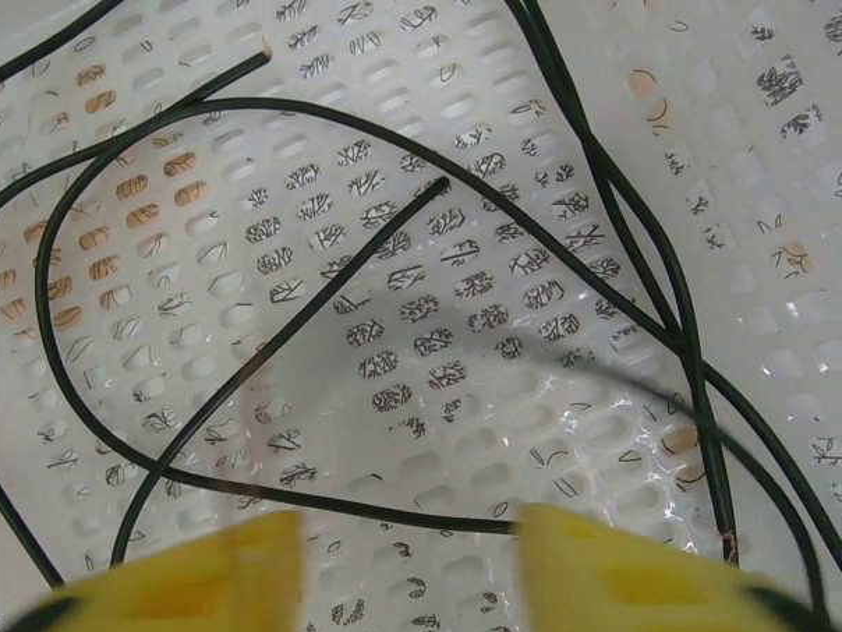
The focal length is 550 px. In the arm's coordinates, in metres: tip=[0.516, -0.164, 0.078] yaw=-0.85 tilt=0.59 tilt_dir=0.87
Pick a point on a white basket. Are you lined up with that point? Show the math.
White basket: at (444, 73)
Spot straight below the gripper: (428, 491)
Gap right in the image ≈ 0.006 m
Gap up in the image ≈ 0.112 m
Image right, in the arm's axes = (cos(yaw), sin(yaw)) = (cos(-0.85), sin(-0.85)) = (0.660, -0.751)
Image up, in the arm's axes = (-sin(yaw), cos(yaw)) = (0.751, 0.660)
Move = gap right × image right + gap up × image up = 0.006 × (0.660, -0.751) + 0.112 × (0.751, 0.660) = (0.088, 0.069) m
New position = tip + move = (0.516, -0.164) + (0.088, 0.069) = (0.604, -0.095) m
Distance to move = √(0.088² + 0.069²) = 0.112 m
Lined up (within 0.02 m)? 0.112 ≥ 0.02, so no
